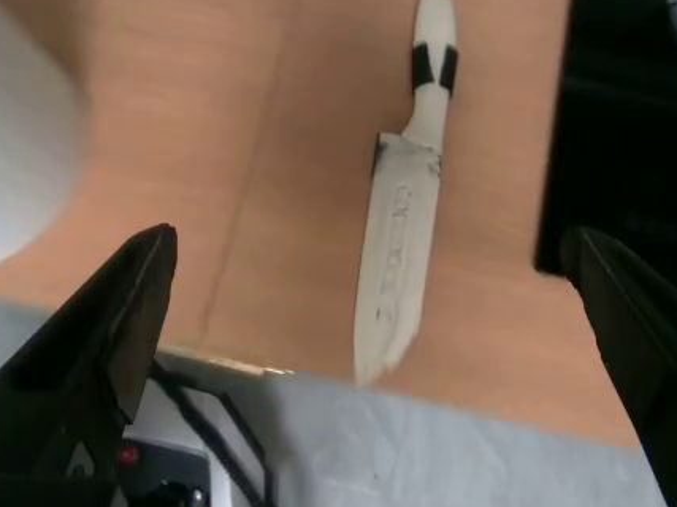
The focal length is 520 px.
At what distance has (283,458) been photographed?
3.509 feet

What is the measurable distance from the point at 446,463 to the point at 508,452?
0.133 meters

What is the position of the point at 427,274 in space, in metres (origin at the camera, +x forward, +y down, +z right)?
(0.349, 0.014, 0.060)

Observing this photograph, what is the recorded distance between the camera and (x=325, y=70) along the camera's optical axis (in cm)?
38.3

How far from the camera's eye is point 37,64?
308 millimetres

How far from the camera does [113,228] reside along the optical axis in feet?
1.135

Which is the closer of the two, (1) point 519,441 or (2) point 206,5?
(2) point 206,5

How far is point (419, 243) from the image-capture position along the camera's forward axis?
1.134 feet

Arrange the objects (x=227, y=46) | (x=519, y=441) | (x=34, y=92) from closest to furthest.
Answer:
(x=34, y=92) → (x=227, y=46) → (x=519, y=441)

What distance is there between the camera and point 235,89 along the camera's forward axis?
0.376 metres

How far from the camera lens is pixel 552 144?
37.7 cm

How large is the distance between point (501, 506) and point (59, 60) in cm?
109.7

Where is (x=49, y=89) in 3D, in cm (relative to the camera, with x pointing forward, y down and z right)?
(31.8, -10.3, -18.1)

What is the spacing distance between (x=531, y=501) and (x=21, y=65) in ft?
3.765

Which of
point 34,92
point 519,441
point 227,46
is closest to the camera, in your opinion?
point 34,92

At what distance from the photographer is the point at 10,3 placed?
0.382 metres

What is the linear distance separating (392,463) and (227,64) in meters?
0.922

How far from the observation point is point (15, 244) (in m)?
0.328

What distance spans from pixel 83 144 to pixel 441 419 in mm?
932

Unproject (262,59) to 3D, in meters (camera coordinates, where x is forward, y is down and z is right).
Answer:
(0.383, -0.146, -0.057)

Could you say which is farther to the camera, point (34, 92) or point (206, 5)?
point (206, 5)

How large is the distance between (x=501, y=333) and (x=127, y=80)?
12.63 inches

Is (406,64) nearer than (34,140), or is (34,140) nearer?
(34,140)
